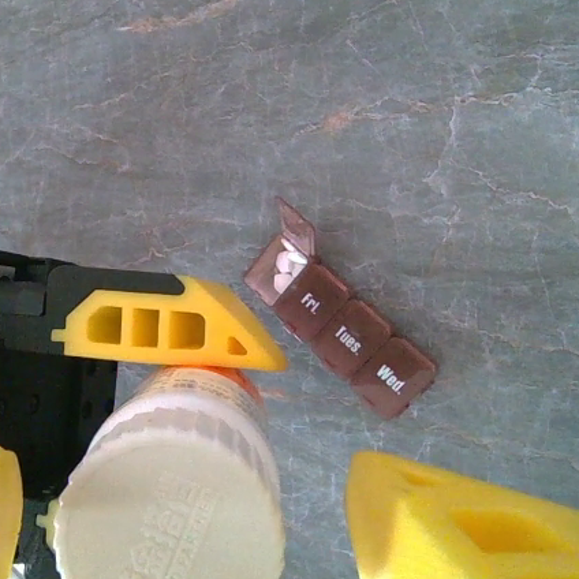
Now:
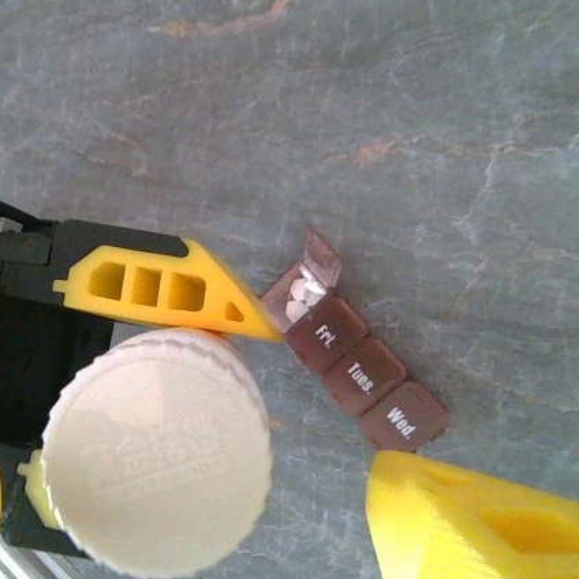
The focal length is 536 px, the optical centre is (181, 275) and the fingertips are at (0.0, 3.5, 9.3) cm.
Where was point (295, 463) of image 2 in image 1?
[299, 431]
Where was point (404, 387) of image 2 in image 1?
[390, 344]
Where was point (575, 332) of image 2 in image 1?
[552, 271]
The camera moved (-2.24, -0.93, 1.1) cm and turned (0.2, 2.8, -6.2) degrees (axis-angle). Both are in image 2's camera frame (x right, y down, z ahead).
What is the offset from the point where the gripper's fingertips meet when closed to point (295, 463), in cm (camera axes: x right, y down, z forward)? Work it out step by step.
Same point in image 1: (299, 431)
Lens distortion: small
With the camera's turn undone = (299, 431) rotated by (-0.2, -2.8, 6.2) degrees = (255, 442)
Shift in x = 255 - 295 = -40 px
Pixels from centre = 255 - 181 = 74 px
Depth = (focal length · move right - pixels from centre · move ahead) / shift = (536 · (-2.24) - 74 · 1.1) / (-40) = (-1200.64 - 81.4) / (-40) = -1282.04 / (-40) = 32.1 cm
Right of the camera = (x - centre x) · depth / focal length = (295 - 181) · 32.1 / 536 = 6.8 cm
Down from the camera = (y - centre y) · depth / focal length = (463 - 275) · 32.1 / 536 = 11.3 cm
From the fingertips = (right, down, depth) - fingertips = (6.8, 11.3, 32.1) - (0.0, 3.5, 9.3) = (6.8, 7.8, 22.8) cm
Between the fingers? no
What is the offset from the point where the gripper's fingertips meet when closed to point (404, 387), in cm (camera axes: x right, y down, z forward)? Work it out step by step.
Same point in image 1: (390, 344)
Lens distortion: small
With the camera's turn undone = (390, 344) rotated by (-0.2, -2.8, 6.2) degrees = (352, 365)
Shift in x = 352 - 404 = -52 px
Pixels from centre = 352 - 181 = 171 px
Depth = (focal length · move right - pixels from centre · move ahead) / shift = (536 · (-2.24) - 171 · 1.1) / (-52) = (-1200.64 - 188.1) / (-52) = -1388.74 / (-52) = 26.7 cm
Right of the camera = (x - centre x) · depth / focal length = (404 - 181) · 26.7 / 536 = 11.1 cm
Down from the camera = (y - centre y) · depth / focal length = (387 - 275) · 26.7 / 536 = 5.6 cm
From the fingertips = (right, down, depth) - fingertips = (11.1, 5.6, 26.7) - (0.0, 3.5, 9.3) = (11.1, 2.1, 17.4) cm
Between the fingers? no
